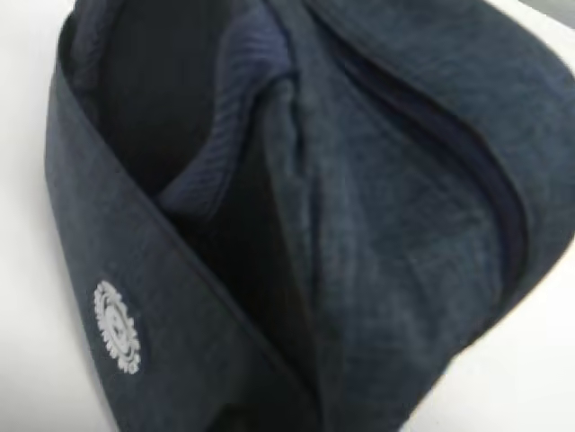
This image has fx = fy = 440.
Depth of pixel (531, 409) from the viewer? 25.7cm
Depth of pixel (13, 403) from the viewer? 20.1cm
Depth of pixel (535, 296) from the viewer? 30.7cm
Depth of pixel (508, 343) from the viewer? 28.0cm
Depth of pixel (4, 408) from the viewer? 19.9cm
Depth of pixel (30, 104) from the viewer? 30.8cm
